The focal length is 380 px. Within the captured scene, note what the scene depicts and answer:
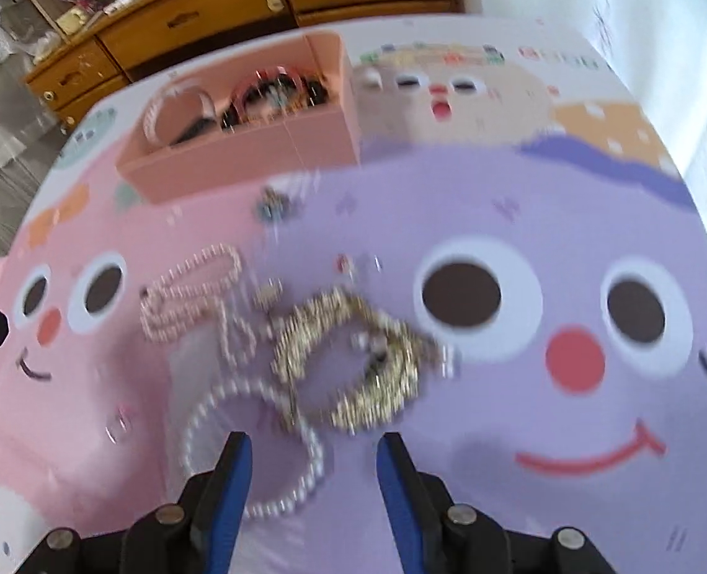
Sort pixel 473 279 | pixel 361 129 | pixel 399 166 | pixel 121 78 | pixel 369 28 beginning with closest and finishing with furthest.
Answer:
pixel 473 279 → pixel 399 166 → pixel 361 129 → pixel 369 28 → pixel 121 78

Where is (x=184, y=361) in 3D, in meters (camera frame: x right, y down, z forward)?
(-0.096, 0.040, 0.197)

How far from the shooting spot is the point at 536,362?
0.533 ft

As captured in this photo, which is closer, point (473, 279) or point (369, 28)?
point (473, 279)

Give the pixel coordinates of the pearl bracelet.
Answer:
[251, 450]

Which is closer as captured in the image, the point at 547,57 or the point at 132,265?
the point at 132,265

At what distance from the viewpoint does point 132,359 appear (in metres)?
0.206

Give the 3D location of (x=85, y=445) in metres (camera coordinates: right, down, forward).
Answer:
(-0.172, 0.097, 0.183)

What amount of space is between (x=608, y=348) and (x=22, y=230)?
56.5cm

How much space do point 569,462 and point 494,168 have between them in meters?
0.172

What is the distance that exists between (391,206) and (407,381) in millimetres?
104

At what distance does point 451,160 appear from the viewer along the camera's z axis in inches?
9.01

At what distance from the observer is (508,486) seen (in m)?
0.139

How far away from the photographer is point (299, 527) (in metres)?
0.145

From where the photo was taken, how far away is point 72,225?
0.295m

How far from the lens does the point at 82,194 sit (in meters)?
0.317

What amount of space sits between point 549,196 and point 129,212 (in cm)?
31.2

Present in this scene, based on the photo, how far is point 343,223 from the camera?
8.66 inches
